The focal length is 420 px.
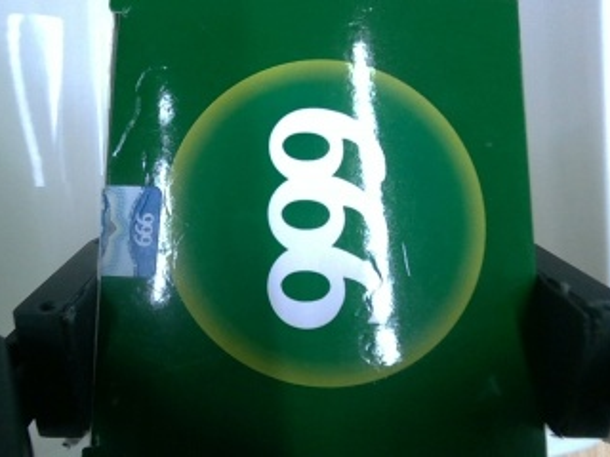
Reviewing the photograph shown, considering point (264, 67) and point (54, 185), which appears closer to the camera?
point (264, 67)

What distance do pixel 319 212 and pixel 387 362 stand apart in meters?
0.03

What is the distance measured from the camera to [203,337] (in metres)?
0.06

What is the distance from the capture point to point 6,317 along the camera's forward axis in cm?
19.2

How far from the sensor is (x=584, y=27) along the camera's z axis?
0.925 feet

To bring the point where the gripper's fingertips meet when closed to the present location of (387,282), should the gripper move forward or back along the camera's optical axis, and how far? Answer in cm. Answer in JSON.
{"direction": "back", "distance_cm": 4.9}

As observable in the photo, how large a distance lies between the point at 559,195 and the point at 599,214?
0.03m

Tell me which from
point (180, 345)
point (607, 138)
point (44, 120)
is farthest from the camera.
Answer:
point (607, 138)

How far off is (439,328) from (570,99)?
278mm

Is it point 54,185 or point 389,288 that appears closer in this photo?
point 389,288

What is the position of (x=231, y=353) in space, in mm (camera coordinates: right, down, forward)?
(-11, 18, 60)

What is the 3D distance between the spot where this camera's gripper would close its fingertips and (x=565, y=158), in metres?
0.24

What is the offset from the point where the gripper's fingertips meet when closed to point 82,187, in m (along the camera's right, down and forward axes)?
(-0.112, -0.029, 0.089)

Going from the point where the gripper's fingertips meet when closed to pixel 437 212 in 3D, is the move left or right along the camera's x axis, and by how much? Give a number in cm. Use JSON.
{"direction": "right", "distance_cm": 2.1}

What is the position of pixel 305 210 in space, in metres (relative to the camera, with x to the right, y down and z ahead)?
(0.000, -0.003, 0.062)

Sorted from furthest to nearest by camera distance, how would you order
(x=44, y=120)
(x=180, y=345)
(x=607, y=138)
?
(x=607, y=138)
(x=44, y=120)
(x=180, y=345)

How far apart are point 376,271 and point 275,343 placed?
0.73 inches

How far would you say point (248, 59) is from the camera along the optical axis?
6.3cm

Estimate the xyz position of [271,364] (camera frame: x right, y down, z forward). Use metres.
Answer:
(-0.005, 0.020, 0.061)

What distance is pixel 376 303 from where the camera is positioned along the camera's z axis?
0.206 feet

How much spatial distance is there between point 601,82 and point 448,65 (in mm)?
284

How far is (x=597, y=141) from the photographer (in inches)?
11.12

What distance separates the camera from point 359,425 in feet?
0.20

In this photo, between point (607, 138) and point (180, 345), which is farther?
point (607, 138)

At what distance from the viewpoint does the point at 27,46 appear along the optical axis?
194mm

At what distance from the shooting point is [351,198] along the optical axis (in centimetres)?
6.3

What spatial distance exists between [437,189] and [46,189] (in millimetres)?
200
